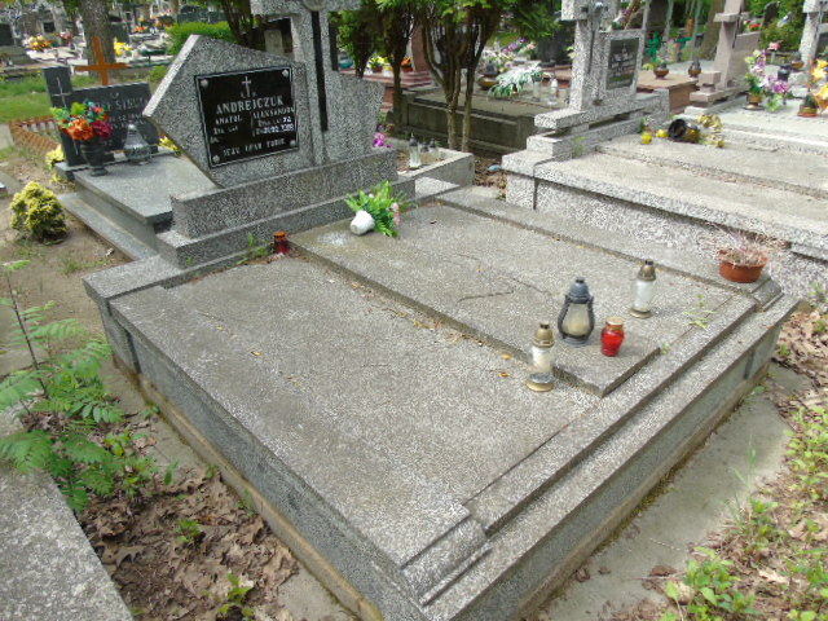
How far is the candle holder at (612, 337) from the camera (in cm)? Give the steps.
Opposite edges: (612, 317), (612, 357)
Real size ~ 13.0 cm
Apparent size = 357 - 317 = 40 px
Focal length ~ 600 px
Distance = focal length * real size / apparent size = 600 * 13.0 / 40 = 195.0 cm
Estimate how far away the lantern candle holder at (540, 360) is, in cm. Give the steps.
Opposite edges: (541, 322), (540, 391)
Real size ~ 20.4 cm
Apparent size = sqrt((541 - 540)**2 + (391 - 322)**2) = 69 px
Distance = focal length * real size / apparent size = 600 * 20.4 / 69 = 177.4 cm
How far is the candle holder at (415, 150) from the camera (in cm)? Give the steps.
Opposite edges: (412, 134), (412, 169)
Real size ~ 21.2 cm
Apparent size = 169 - 134 = 35 px
Distance = focal length * real size / apparent size = 600 * 21.2 / 35 = 363.4 cm
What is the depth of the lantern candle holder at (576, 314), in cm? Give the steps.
Opposite edges: (577, 277), (577, 344)
Real size ~ 21.3 cm
Apparent size = 344 - 277 = 67 px
Distance = focal length * real size / apparent size = 600 * 21.3 / 67 = 190.7 cm
